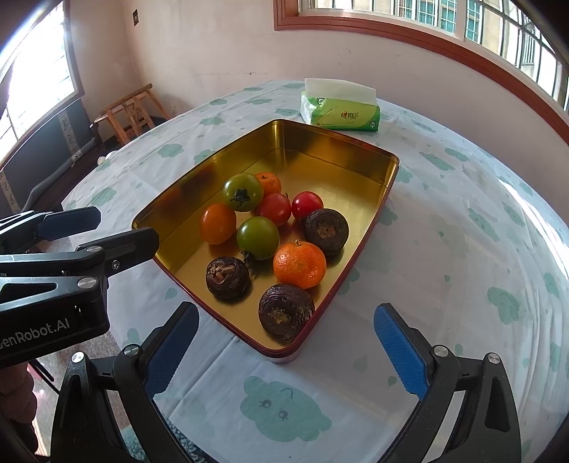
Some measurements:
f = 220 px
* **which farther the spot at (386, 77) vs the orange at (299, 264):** The spot at (386, 77)
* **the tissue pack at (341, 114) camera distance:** 0.318 m
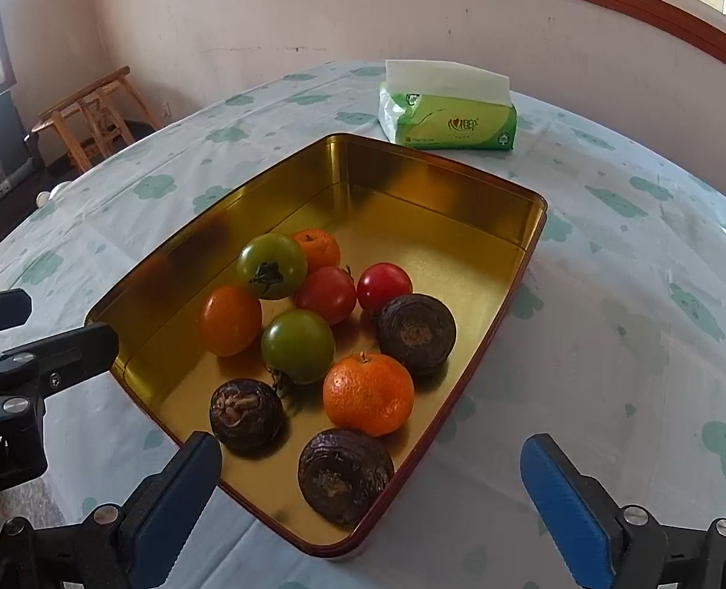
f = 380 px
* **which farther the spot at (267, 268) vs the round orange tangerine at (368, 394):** The spot at (267, 268)
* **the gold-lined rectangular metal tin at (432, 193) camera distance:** 0.273 m
